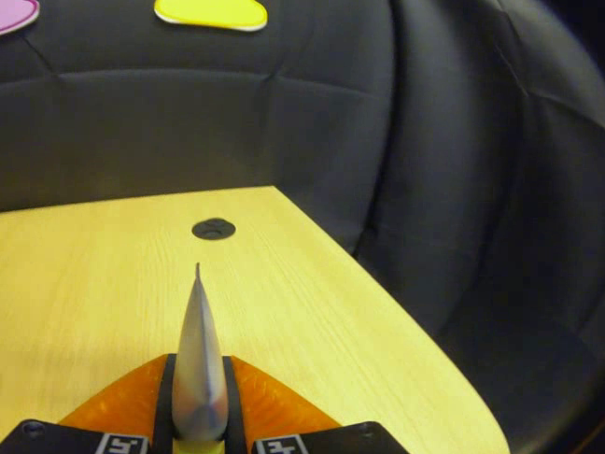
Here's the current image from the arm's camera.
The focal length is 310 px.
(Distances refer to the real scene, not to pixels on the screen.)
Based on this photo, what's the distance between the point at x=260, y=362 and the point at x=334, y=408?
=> Approx. 6.8 cm.
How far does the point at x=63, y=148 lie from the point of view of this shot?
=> Approx. 31.6 cm.
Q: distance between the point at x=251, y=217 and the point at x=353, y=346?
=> Approx. 26.7 cm.
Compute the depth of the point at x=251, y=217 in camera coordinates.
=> Approx. 43.1 cm.
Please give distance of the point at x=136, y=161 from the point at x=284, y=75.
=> Approx. 28.9 cm.
